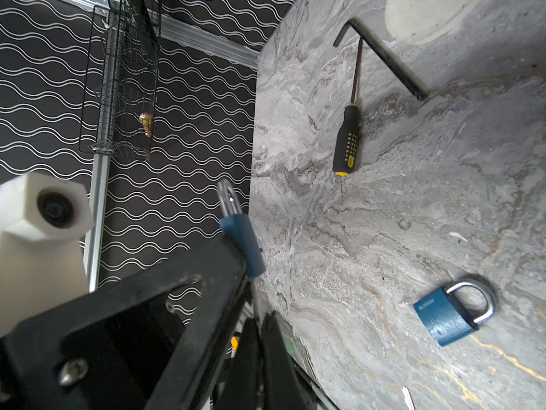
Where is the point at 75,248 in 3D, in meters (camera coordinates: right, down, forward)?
(-0.111, 0.023, 0.123)

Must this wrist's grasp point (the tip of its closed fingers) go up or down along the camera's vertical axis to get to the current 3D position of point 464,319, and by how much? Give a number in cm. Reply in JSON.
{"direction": "down", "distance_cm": 4.2}

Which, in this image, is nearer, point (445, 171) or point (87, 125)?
point (445, 171)

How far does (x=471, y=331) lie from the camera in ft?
0.660

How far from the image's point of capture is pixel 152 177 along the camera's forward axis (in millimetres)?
611

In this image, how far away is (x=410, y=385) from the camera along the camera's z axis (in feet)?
0.825

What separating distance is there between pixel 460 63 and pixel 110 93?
68.4 cm

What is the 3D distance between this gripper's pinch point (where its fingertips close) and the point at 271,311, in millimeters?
461

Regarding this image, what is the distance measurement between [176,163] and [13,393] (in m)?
0.633

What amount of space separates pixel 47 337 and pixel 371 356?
12.76 inches

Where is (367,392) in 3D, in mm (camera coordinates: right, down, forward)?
(115, 217, 296)

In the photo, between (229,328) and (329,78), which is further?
(329,78)

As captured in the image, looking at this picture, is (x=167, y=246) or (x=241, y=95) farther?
(x=241, y=95)

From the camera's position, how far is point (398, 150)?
279mm

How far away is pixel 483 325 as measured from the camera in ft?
0.669

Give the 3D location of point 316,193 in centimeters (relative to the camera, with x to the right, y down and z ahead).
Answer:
(7.4, -1.9, 40.9)

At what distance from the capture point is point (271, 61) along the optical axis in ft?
1.995

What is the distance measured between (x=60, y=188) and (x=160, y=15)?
2.088ft

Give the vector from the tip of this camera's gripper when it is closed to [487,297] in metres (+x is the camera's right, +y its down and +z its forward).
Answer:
(0.177, 0.020, 0.099)

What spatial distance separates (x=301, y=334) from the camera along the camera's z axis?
417 mm

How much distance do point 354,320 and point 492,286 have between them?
0.531ft

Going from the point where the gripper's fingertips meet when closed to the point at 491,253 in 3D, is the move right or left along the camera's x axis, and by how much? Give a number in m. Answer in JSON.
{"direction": "right", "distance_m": 0.188}

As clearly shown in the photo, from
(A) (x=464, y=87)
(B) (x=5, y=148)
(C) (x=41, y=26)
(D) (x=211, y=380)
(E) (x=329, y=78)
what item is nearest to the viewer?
(D) (x=211, y=380)

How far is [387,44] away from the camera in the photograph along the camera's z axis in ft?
0.982

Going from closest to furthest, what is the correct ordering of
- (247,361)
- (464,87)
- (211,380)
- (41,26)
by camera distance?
(247,361)
(211,380)
(464,87)
(41,26)

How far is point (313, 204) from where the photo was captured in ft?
1.359

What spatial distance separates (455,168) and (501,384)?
0.167 meters
